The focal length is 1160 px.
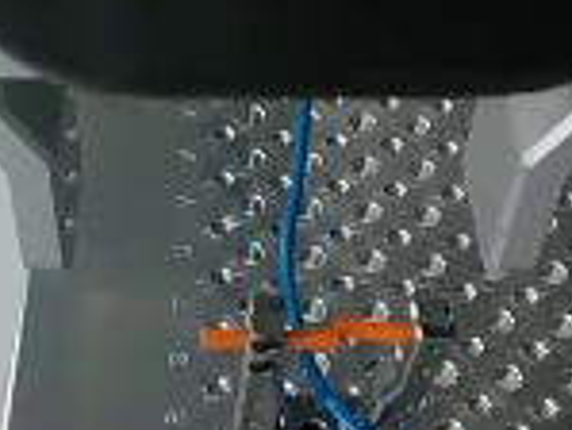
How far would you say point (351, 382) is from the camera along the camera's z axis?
364 millimetres

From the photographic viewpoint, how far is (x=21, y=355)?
356 millimetres

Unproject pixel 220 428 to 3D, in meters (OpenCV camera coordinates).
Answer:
(-0.020, 0.064, 0.350)

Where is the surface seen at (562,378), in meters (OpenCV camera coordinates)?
(0.086, 0.051, 0.376)

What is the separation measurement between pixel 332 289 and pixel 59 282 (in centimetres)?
8.8

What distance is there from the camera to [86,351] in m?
0.359

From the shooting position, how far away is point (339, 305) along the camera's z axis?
379 mm

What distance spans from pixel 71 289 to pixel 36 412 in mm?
43

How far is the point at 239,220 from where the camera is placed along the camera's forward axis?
392 millimetres

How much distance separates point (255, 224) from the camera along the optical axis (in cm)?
39.2

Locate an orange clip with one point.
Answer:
[309,335]

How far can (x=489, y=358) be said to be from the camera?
0.374 meters

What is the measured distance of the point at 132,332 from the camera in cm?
36.4
